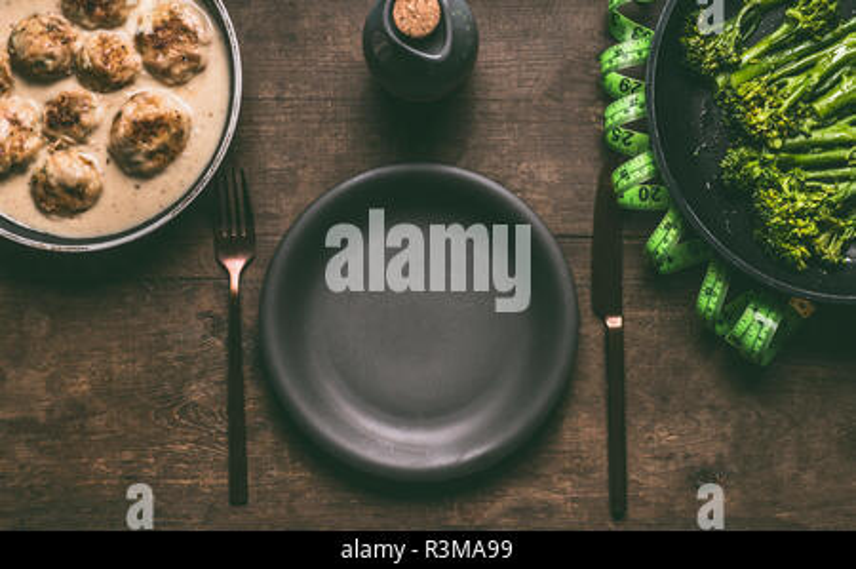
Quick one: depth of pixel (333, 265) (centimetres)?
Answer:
56.1 centimetres
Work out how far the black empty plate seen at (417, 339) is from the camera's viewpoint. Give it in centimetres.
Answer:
56.2 centimetres
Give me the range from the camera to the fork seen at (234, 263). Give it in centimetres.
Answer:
55.4 centimetres
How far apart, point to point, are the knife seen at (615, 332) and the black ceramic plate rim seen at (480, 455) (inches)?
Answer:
4.5 inches
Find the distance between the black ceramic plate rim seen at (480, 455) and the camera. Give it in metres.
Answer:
0.538 metres
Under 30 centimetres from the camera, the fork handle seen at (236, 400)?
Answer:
no
